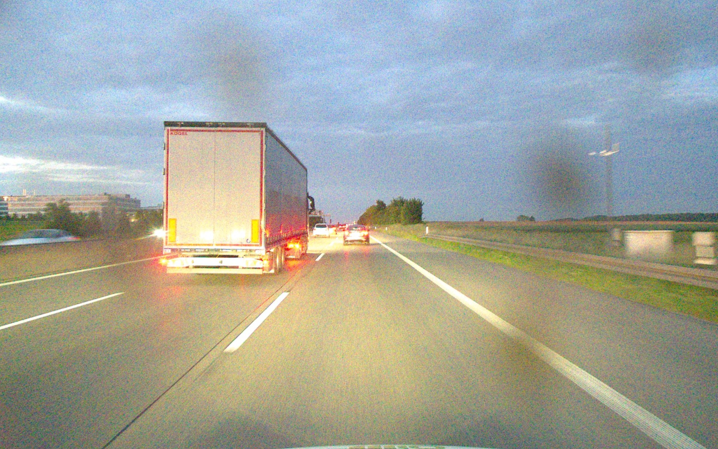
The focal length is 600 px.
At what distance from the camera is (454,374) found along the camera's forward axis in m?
6.30

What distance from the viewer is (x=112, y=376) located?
20.3 ft

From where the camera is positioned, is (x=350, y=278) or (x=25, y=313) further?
(x=350, y=278)

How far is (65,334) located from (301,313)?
3.74 m

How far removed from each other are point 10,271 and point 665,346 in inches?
642

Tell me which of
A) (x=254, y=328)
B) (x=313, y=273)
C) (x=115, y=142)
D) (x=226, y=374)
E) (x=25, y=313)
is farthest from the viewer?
(x=313, y=273)

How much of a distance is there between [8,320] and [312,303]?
5.23 metres

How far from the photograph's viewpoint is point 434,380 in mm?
6045

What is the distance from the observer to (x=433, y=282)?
1650 centimetres

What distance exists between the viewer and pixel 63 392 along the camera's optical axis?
18.5 feet

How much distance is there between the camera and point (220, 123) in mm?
13825

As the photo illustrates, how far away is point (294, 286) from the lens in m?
15.2

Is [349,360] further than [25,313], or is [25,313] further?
[25,313]

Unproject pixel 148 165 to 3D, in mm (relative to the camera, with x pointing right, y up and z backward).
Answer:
(-4690, 1254, -13523)

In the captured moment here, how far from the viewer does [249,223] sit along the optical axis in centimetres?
1393

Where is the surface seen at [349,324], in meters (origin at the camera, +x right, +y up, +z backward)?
(-0.15, -1.50, -9.51)

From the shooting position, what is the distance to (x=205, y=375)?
20.6 ft

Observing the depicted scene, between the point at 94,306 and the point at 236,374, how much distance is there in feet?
20.7

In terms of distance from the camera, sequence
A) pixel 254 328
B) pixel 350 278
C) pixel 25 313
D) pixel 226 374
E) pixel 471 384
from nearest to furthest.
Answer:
pixel 471 384 < pixel 226 374 < pixel 254 328 < pixel 25 313 < pixel 350 278

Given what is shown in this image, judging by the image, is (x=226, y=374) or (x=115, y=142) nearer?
(x=226, y=374)

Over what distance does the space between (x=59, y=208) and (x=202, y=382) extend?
7266 centimetres

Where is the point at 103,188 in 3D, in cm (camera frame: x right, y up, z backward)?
(-564, 75, -1340)

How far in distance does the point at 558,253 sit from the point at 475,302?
300 inches
